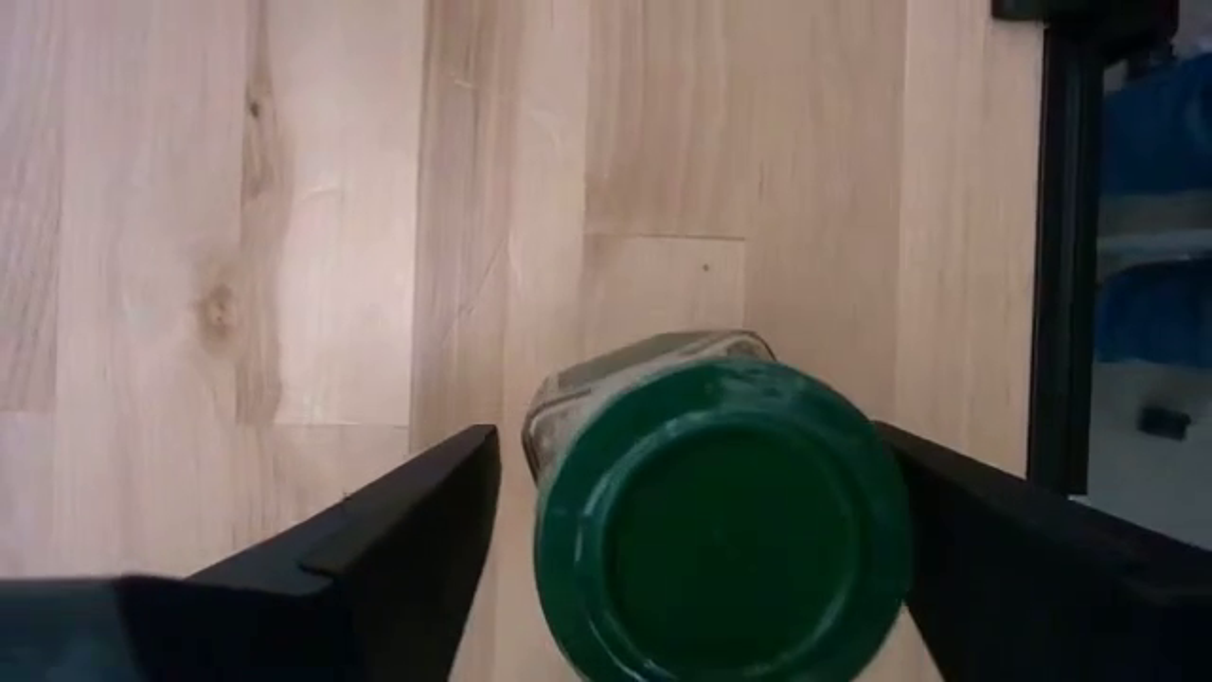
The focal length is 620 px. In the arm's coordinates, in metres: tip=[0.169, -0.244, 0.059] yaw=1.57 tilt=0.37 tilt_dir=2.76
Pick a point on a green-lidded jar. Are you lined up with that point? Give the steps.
Green-lidded jar: pixel (716, 512)
Spot straight below the gripper: (667, 455)
Error right in the image ~ -0.004 m
Error up in the image ~ 0.001 m
Image right, in the arm's axes = (cos(yaw), sin(yaw)) = (cos(1.57), sin(1.57)) = (0.001, 1.000)
Image up, in the arm's axes = (-sin(yaw), cos(yaw)) = (-1.000, 0.001)
Move = error right * image right + error up * image up = -0.004 * (0.001, 1.000) + 0.001 * (-1.000, 0.001) = (-0.001, -0.004) m
Target = tip + move = (0.169, -0.244) + (-0.001, -0.004) = (0.168, -0.248) m
Distance to move = sqrt((-0.001)**2 + (-0.004)**2) = 0.004 m
Lined up (within 0.02 m)? 0.004 < 0.02, so yes
